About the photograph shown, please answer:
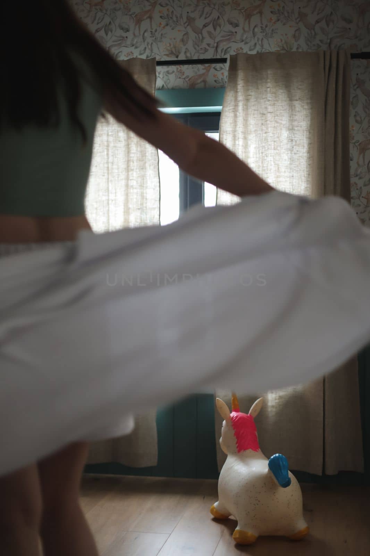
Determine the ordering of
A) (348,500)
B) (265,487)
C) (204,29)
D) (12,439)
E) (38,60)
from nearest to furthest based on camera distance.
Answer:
(12,439) → (38,60) → (265,487) → (348,500) → (204,29)

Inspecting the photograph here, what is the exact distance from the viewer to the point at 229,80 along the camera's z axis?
2754 millimetres

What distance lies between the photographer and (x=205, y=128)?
9.85 ft

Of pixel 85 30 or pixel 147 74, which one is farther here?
pixel 147 74

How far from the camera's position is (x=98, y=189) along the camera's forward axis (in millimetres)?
2848

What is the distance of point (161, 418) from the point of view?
2.86 meters

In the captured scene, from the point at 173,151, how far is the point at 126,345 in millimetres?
363

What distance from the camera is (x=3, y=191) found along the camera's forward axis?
0.73 m

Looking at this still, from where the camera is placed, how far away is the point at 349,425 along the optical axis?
2.61m

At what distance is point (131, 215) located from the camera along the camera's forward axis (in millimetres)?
2828

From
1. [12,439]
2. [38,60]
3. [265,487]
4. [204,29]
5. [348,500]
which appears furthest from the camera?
[204,29]

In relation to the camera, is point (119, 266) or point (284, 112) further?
point (284, 112)

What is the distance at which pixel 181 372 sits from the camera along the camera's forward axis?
64cm

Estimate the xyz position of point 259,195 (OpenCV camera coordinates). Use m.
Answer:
(0.11, -0.13, 0.81)

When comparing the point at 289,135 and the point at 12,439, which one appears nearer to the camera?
the point at 12,439

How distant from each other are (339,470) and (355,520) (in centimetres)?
43

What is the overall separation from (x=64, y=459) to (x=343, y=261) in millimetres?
498

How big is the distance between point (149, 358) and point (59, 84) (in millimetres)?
394

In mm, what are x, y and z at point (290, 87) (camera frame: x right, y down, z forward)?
(538, -970, 2707)

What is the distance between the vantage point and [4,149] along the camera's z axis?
71 centimetres

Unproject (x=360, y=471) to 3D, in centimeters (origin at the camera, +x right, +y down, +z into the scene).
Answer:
(86, 94, 260)

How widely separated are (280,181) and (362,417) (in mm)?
1266

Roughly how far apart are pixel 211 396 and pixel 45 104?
7.47 feet
